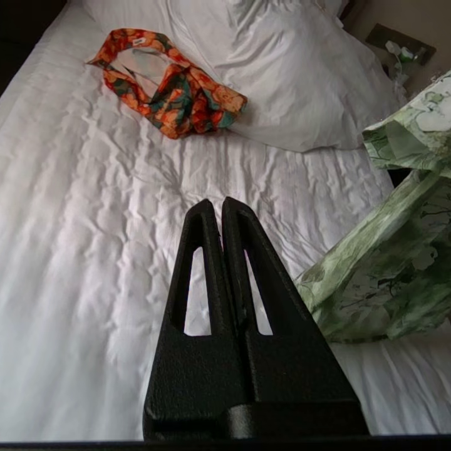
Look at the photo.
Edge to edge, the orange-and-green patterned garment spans 20.3 cm.
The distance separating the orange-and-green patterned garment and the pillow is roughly 31.2 cm.
